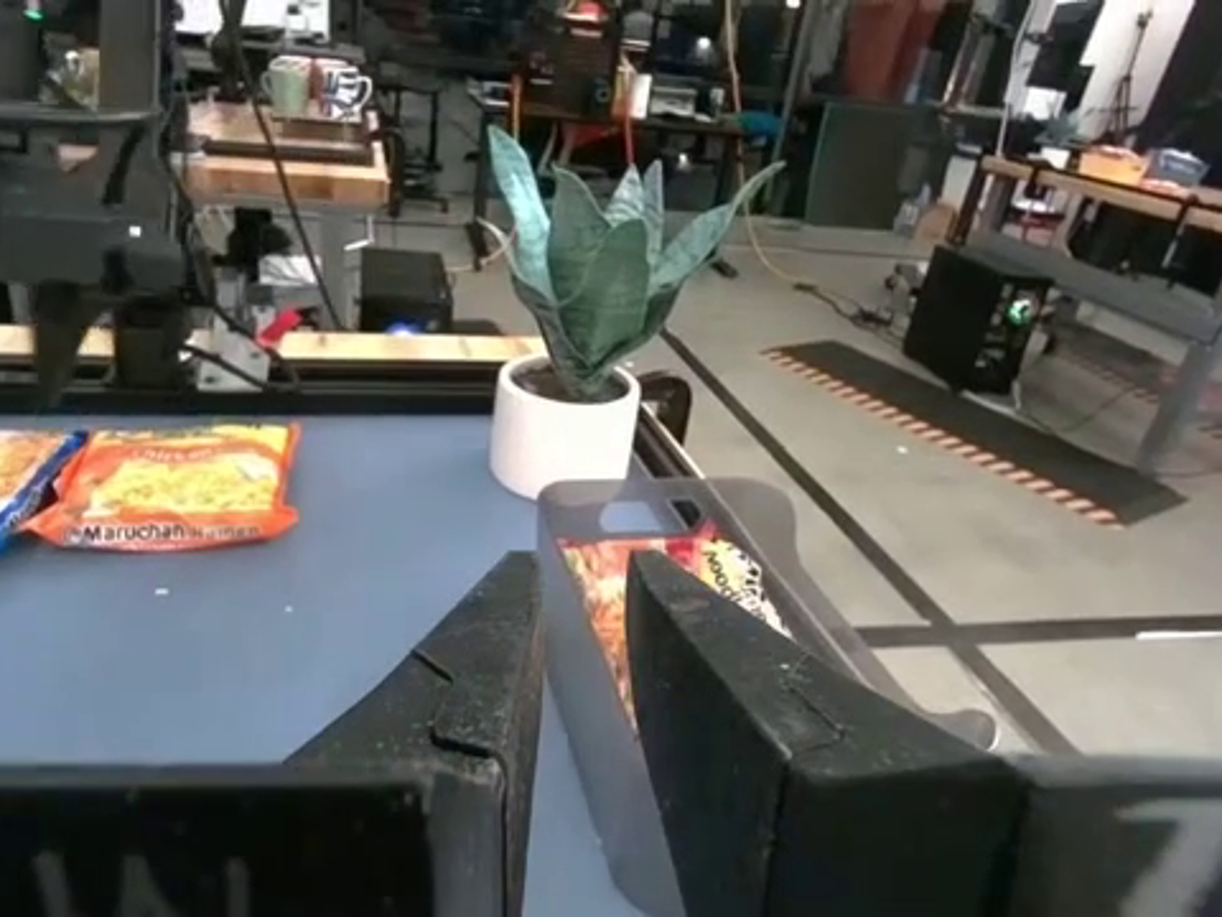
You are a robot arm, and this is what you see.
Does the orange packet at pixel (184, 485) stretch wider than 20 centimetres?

No.

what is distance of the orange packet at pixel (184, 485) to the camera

469 millimetres.

